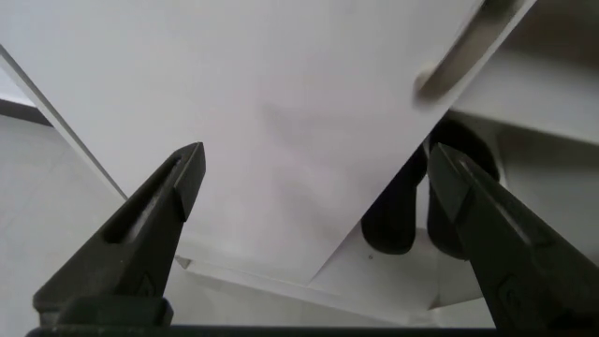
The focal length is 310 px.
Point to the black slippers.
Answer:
(411, 211)

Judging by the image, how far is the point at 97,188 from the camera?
2.229ft
